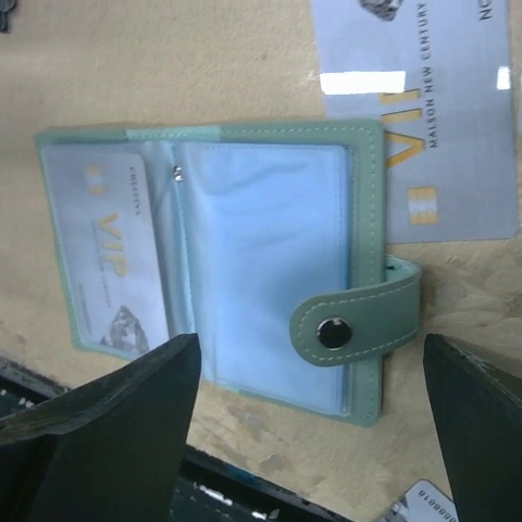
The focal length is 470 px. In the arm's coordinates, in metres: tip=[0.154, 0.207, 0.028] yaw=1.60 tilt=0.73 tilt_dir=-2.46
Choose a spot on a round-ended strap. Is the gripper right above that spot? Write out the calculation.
Round-ended strap: pixel (358, 321)
Where the gripper would land: (340, 327)
Offset right in the image: about 0.019 m
Offset up in the image: about 0.015 m
Image right, in the arm's axes = (cos(yaw), sin(yaw)) = (cos(1.60), sin(1.60)) = (-0.029, 1.000)
Image up, in the arm's axes = (-sin(yaw), cos(yaw)) = (-1.000, -0.029)
Move = offset right * image right + offset up * image up = 0.019 * (-0.029, 1.000) + 0.015 * (-1.000, -0.029) = (-0.016, 0.019) m
Target = tip + move = (0.154, 0.207) + (-0.016, 0.019) = (0.138, 0.226) m
Length of the move = sqrt((-0.016)^2 + 0.019^2) = 0.025 m
Lined up (within 0.02 m)? 0.025 >= 0.02, so no
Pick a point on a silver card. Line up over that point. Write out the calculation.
Silver card: pixel (108, 261)
Where the gripper would land: (340, 327)
Offset right in the image: about -0.099 m
Offset up in the image: about 0.016 m
Image right, in the arm's axes = (cos(yaw), sin(yaw)) = (cos(1.60), sin(1.60)) = (-0.029, 1.000)
Image up, in the arm's axes = (-sin(yaw), cos(yaw)) = (-1.000, -0.029)
Move = offset right * image right + offset up * image up = -0.099 * (-0.029, 1.000) + 0.016 * (-1.000, -0.029) = (-0.013, -0.099) m
Target = tip + move = (0.154, 0.207) + (-0.013, -0.099) = (0.141, 0.108) m
Length of the move = sqrt((-0.013)^2 + (-0.099)^2) = 0.100 m
Lined up to begin with (within 0.02 m)? 0.100 >= 0.02, so no
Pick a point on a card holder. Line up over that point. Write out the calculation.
Card holder: pixel (369, 218)
Where the gripper would land: (340, 327)
Offset right in the image: about 0.012 m
Offset up in the image: about 0.040 m
Image right, in the arm's axes = (cos(yaw), sin(yaw)) = (cos(1.60), sin(1.60)) = (-0.029, 1.000)
Image up, in the arm's axes = (-sin(yaw), cos(yaw)) = (-1.000, -0.029)
Move = offset right * image right + offset up * image up = 0.012 * (-0.029, 1.000) + 0.040 * (-1.000, -0.029) = (-0.040, 0.011) m
Target = tip + move = (0.154, 0.207) + (-0.040, 0.011) = (0.114, 0.218) m
Length of the move = sqrt((-0.040)^2 + 0.011^2) = 0.041 m
Lined up to begin with (within 0.02 m)? 0.041 >= 0.02, so no
